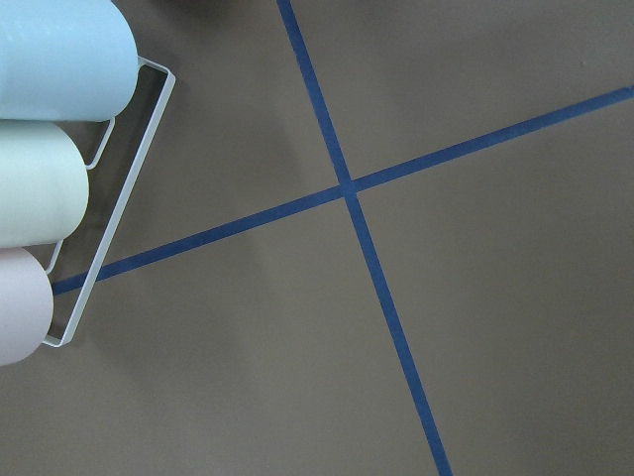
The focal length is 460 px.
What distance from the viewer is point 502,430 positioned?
367 mm

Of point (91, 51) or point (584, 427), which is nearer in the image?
point (91, 51)

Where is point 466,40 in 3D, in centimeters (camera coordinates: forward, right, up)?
(36.4, 11.7, 15.8)

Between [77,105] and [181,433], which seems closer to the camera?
[77,105]

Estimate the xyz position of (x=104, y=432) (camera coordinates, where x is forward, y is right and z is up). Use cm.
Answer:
(36.8, -17.0, -15.4)

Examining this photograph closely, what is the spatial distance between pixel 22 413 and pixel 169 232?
0.188m

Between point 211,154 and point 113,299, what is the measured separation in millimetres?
140

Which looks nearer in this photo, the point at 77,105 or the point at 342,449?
the point at 77,105

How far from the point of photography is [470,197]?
0.365m

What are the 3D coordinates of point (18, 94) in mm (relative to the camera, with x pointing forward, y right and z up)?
(228, -149, 73)

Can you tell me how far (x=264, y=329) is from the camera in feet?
1.203

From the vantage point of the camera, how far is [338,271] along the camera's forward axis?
14.41 inches

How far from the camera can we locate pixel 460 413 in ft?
1.204

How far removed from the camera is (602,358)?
0.366 metres

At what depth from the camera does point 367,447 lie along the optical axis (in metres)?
0.367

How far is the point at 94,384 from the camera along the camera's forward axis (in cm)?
36.7

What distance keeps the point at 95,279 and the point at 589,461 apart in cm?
42.0

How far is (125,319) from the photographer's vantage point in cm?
36.7

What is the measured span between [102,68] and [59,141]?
0.161ft

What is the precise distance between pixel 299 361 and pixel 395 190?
0.510 ft

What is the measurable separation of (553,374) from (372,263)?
169 mm
